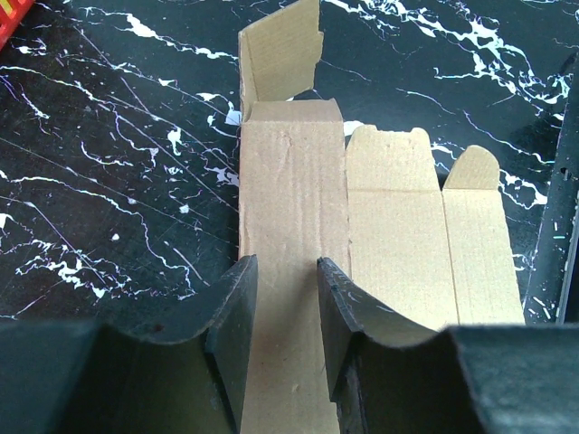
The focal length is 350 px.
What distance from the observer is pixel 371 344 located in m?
0.065

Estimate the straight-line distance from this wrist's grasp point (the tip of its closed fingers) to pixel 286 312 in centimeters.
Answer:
1.9

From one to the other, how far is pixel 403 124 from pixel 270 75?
122 millimetres

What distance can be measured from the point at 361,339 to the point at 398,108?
0.840 feet

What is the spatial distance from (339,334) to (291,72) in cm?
19.1

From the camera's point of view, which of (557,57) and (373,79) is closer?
(373,79)

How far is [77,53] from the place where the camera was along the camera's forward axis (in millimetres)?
265

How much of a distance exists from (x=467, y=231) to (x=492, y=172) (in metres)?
0.054

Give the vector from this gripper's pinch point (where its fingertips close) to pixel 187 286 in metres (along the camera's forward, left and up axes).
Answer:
(0.085, 0.067, -0.025)

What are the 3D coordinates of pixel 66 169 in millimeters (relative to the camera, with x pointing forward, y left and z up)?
(243, 156, 35)

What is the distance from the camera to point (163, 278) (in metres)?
0.233

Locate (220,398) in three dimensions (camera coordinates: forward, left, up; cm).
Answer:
(8.7, 1.7, -4.4)

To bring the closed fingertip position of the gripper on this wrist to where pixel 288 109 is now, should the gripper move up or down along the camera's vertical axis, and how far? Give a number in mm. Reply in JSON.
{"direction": "up", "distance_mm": 76}

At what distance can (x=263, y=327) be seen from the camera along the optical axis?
0.146 metres

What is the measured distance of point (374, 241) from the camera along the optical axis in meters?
0.253

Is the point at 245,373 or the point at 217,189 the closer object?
the point at 245,373

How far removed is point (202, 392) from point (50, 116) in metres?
0.263

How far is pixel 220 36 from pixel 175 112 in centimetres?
7.8

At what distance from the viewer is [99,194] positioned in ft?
0.792

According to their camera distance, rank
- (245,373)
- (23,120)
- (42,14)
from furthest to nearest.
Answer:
(42,14) → (23,120) → (245,373)

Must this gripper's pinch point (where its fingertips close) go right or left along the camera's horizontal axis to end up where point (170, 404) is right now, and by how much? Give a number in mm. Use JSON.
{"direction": "left", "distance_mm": 18}

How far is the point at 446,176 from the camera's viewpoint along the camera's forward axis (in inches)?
10.97

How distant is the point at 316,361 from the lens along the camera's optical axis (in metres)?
0.143

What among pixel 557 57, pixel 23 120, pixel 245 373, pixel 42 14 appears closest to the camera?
pixel 245 373

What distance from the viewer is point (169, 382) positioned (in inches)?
2.10

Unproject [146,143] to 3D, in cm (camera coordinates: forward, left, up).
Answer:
(25.4, 10.5, 5.6)

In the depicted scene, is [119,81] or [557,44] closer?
[119,81]
